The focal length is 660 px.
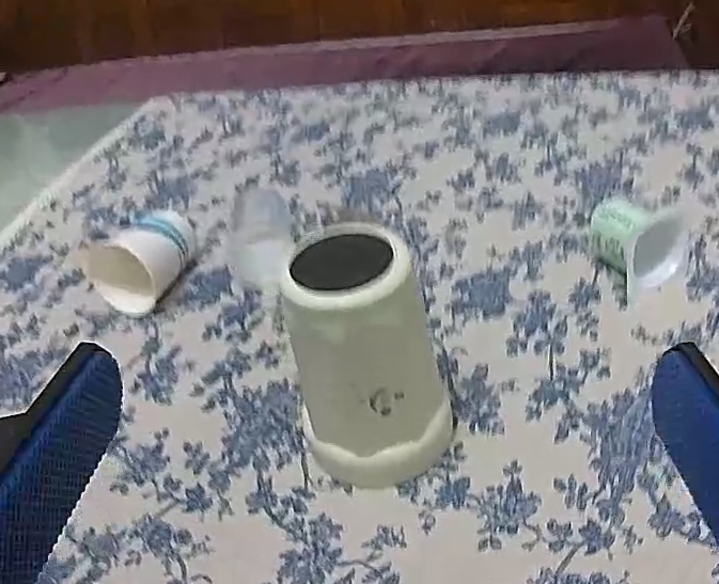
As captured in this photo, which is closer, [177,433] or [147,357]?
[177,433]

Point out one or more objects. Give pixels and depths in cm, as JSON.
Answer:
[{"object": "pale green mug", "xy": [366, 354], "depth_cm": 32.4}, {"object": "floral tablecloth", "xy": [605, 571], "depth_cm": 30.5}]

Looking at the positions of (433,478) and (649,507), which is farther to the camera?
(433,478)

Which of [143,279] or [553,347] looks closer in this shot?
[553,347]

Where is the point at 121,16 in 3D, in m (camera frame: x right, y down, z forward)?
(-0.692, -0.758, 1.668)

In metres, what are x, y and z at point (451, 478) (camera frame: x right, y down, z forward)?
(0.052, 0.111, 0.374)

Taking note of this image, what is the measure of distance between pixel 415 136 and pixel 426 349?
443 mm

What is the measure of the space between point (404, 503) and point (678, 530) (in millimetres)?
154

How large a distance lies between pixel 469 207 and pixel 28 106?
1.355 meters

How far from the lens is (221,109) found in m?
0.905

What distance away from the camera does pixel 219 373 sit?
18.78 inches

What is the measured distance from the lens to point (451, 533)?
345 millimetres

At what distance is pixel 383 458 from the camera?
1.197ft

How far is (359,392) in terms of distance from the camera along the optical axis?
0.338m

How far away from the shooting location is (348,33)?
4.927 ft

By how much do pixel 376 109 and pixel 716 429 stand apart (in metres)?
0.776

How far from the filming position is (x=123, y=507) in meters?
0.385

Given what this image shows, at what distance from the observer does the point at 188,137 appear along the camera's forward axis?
0.841 metres
